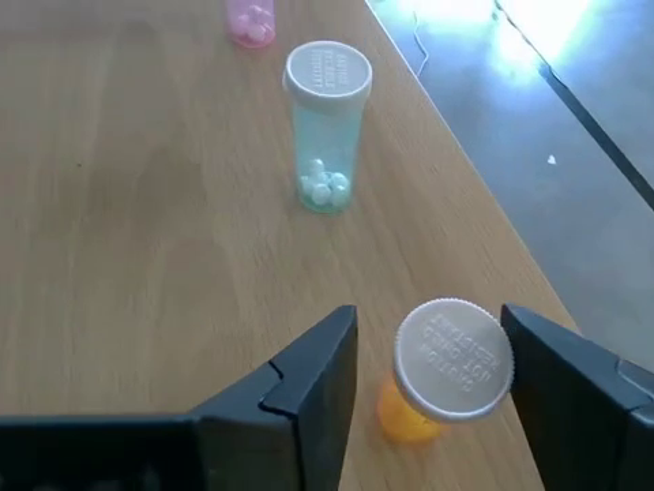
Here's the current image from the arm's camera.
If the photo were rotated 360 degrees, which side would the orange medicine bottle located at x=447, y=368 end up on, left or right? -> Right.
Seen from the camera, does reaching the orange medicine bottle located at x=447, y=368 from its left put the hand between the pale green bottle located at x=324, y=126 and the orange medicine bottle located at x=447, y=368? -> Yes.
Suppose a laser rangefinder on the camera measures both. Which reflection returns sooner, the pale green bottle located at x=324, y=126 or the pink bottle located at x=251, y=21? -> The pale green bottle.
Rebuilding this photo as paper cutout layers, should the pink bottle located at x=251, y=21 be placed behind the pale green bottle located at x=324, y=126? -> Yes.
